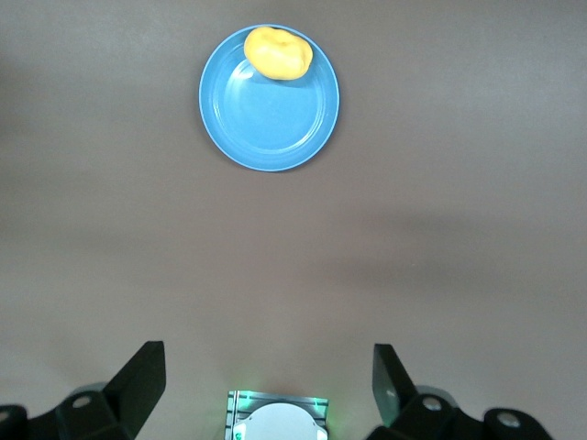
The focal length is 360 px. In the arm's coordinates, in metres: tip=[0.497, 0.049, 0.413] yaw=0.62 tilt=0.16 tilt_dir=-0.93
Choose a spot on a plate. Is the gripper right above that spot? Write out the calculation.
Plate: at (271, 114)
Where the gripper would land: (285, 187)
Gap right in the image ~ -0.019 m
Gap up in the image ~ 0.112 m
Image right, in the arm's axes = (cos(yaw), sin(yaw)) = (cos(0.62), sin(0.62)) = (0.814, 0.581)
Image up, in the arm's axes = (-sin(yaw), cos(yaw)) = (-0.581, 0.814)
Move = gap right * image right + gap up * image up = -0.019 * (0.814, 0.581) + 0.112 * (-0.581, 0.814) = (-0.081, 0.080) m
Target = tip + move = (0.497, 0.049) + (-0.081, 0.080) = (0.416, 0.129) m
Length of the move = sqrt((-0.081)**2 + 0.080**2) = 0.114 m
Lined up (within 0.02 m)? 0.114 >= 0.02, so no
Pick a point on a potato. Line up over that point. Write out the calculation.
Potato: at (277, 51)
Where the gripper would land: (285, 187)
Gap right in the image ~ -0.007 m
Gap up in the image ~ 0.188 m
Image right, in the arm's axes = (cos(yaw), sin(yaw)) = (cos(0.62), sin(0.62)) = (0.814, 0.581)
Image up, in the arm's axes = (-sin(yaw), cos(yaw)) = (-0.581, 0.814)
Move = gap right * image right + gap up * image up = -0.007 * (0.814, 0.581) + 0.188 * (-0.581, 0.814) = (-0.115, 0.149) m
Target = tip + move = (0.497, 0.049) + (-0.115, 0.149) = (0.382, 0.198) m
Length of the move = sqrt((-0.115)**2 + 0.149**2) = 0.188 m
Lined up already (within 0.02 m)? 0.188 >= 0.02, so no
